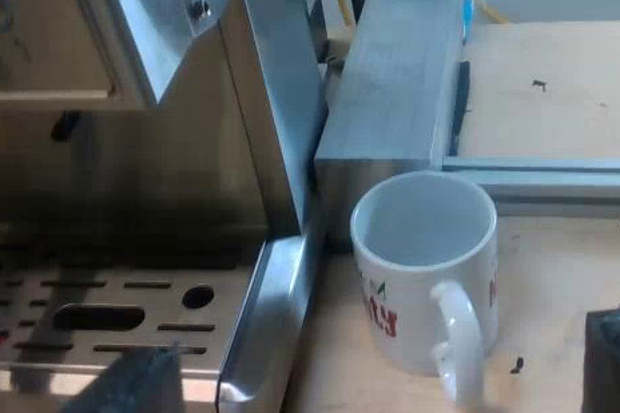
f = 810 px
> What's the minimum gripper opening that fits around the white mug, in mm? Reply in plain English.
The white mug: about 75 mm.
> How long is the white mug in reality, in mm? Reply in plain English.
120 mm end to end.
